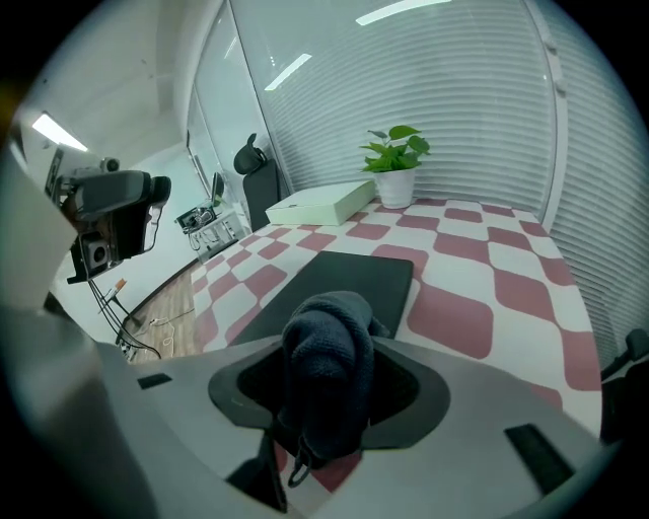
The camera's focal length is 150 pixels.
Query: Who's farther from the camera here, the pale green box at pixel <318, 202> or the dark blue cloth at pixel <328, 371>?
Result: the pale green box
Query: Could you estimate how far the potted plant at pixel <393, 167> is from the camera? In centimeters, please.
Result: around 31.7 centimeters
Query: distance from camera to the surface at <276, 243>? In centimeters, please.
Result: around 38.5 centimeters
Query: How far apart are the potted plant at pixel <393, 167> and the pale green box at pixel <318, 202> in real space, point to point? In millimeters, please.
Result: around 205 millimeters
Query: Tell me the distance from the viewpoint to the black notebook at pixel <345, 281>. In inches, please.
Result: around 7.3 inches
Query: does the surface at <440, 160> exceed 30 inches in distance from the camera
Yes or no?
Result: no
